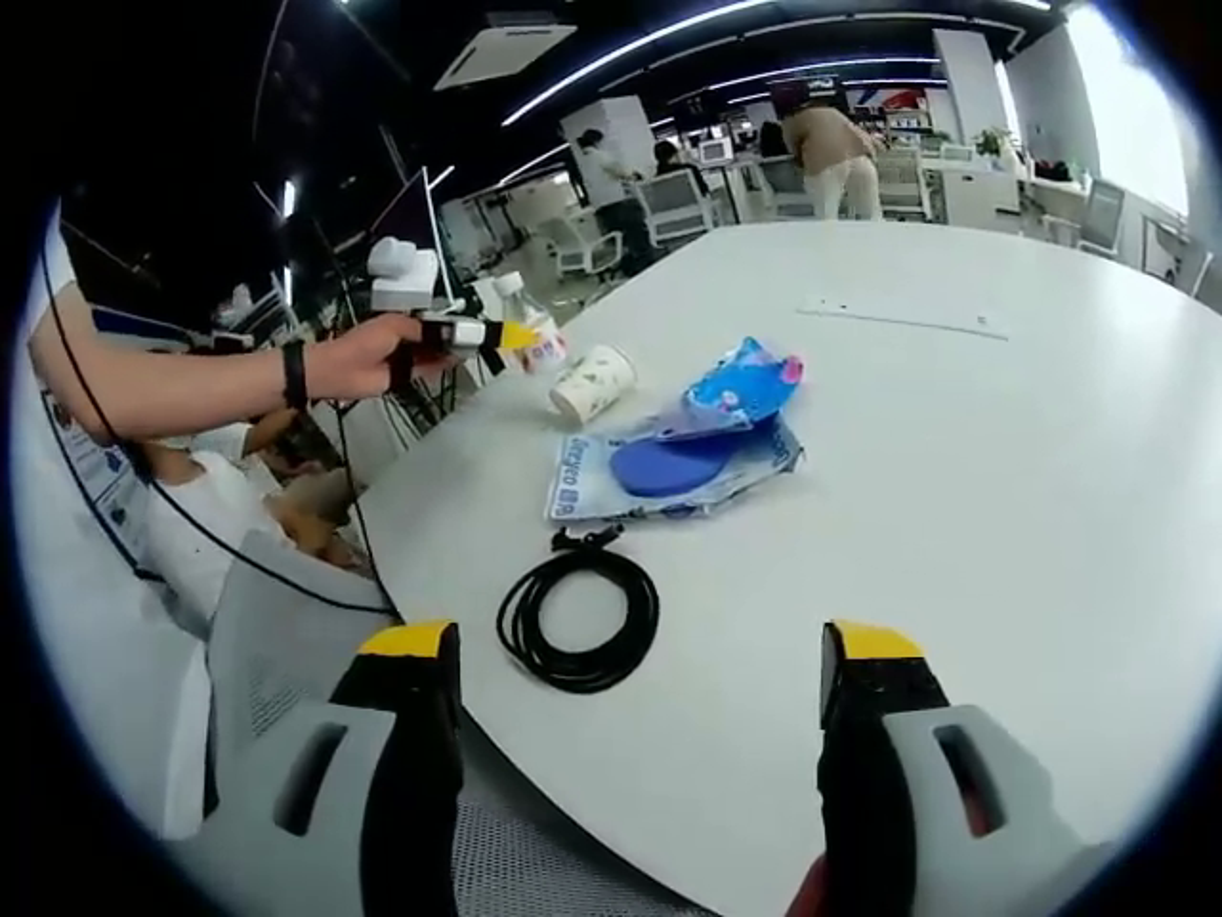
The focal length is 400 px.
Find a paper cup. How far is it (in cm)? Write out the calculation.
Location: (592, 386)
Edges: (576, 365), (610, 404)
Size in pixels = √((610 - 576)² + (404 - 365)²) = 52 px
Physical size ≈ 5.6 cm
Depth = focal length · physical size / size in pixels = 400 · 5.6 / 52 = 43.1 cm
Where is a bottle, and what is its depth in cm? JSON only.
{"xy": [545, 354], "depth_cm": 42.5}
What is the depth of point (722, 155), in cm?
278.7
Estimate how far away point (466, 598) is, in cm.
30.1
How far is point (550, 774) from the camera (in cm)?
17.1
